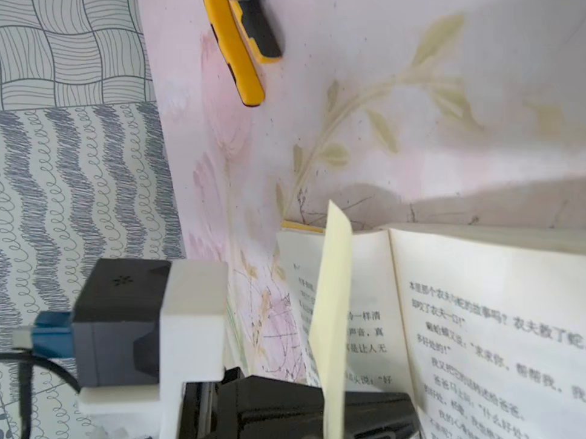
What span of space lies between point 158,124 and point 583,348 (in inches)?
24.13

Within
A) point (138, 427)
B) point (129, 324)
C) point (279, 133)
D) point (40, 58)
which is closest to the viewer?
point (129, 324)

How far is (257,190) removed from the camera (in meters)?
0.341

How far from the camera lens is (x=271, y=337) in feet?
1.258

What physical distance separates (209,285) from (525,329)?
10.7cm

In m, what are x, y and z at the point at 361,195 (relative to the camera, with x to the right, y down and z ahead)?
(0.038, -0.012, 0.220)

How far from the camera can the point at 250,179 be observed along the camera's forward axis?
13.60 inches

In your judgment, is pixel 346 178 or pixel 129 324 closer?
pixel 129 324

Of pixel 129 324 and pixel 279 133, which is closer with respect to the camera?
pixel 129 324

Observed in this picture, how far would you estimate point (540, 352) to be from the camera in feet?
0.411

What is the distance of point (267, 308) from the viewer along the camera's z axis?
1.236 ft

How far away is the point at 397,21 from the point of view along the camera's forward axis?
173 mm

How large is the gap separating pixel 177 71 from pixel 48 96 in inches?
8.49

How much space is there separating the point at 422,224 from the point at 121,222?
0.536m

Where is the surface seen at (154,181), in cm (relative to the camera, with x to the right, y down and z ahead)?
(-20.8, -5.3, 63.6)

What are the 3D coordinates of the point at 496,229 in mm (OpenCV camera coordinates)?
(77, 4, 148)

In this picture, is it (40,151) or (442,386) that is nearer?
(442,386)

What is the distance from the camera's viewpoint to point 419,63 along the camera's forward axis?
6.59 inches

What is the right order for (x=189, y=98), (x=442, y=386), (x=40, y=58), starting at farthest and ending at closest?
(x=40, y=58), (x=189, y=98), (x=442, y=386)

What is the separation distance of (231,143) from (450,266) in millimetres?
254

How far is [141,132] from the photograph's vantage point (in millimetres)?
619

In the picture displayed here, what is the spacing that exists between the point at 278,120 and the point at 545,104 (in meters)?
0.186

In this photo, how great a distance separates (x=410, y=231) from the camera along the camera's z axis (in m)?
0.178
